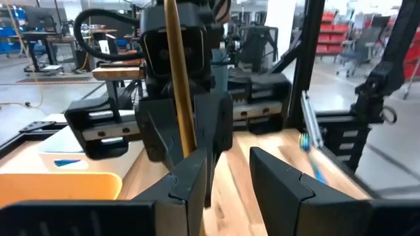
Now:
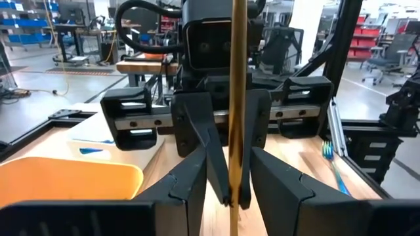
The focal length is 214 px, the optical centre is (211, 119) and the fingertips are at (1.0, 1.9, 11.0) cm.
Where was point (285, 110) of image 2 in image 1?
[250, 109]
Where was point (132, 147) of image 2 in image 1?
[104, 156]
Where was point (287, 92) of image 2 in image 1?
[250, 92]
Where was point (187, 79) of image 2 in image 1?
[152, 86]
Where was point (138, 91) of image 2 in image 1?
[102, 101]
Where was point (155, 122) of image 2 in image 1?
[124, 130]
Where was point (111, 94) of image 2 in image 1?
[76, 105]
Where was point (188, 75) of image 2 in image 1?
[152, 82]
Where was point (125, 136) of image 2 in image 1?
[95, 145]
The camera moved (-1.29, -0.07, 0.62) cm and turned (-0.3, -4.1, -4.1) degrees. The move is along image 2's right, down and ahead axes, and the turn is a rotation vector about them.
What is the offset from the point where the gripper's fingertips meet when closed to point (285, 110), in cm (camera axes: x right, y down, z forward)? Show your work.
Match in image 1: (250, 109)
Lens distortion: small
Corrected for the turn = (250, 109) rotated by (0.3, 4.1, 4.1) degrees = (267, 111)
Disparity in x = 267 - 285 = -18 px
Pixels from centre = 267 - 211 = 56 px
Depth = (focal length · move right - pixels from centre · move ahead) / disparity = (214 · (-1.29) - 56 · 0.62) / (-18) = (-276.06 - 34.72) / (-18) = -310.78 / (-18) = 17.3 cm
Right of the camera = (x - centre x) · depth / focal length = (285 - 211) · 17.3 / 214 = 6.0 cm
Down from the camera = (y - centre y) · depth / focal length = (110 - 119) · 17.3 / 214 = -0.7 cm
Offset = (right, down, depth) - fingertips = (6.0, -0.7, 17.3) - (1.0, 1.9, 11.0) = (5.0, -2.6, 6.3) cm
Would the fingertips close on that exact spot? no
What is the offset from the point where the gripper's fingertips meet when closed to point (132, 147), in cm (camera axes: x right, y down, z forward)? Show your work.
Match in image 1: (104, 156)
Lens distortion: small
Corrected for the turn = (104, 156) rotated by (0.3, 4.1, 4.1) degrees = (120, 147)
Disparity in x = 120 - 132 = -12 px
Pixels from centre = 120 - 211 = -91 px
Depth = (focal length · move right - pixels from centre · move ahead) / disparity = (214 · (-1.29) - (-91) · 0.62) / (-12) = (-276.06 - (-56.42)) / (-12) = -219.64 / (-12) = 18.3 cm
Right of the camera = (x - centre x) · depth / focal length = (132 - 211) · 18.3 / 214 = -6.8 cm
Down from the camera = (y - centre y) · depth / focal length = (147 - 119) · 18.3 / 214 = 2.4 cm
Offset = (right, down, depth) - fingertips = (-6.8, 2.4, 18.3) - (1.0, 1.9, 11.0) = (-7.8, 0.5, 7.3) cm
Would the fingertips close on that exact spot? no
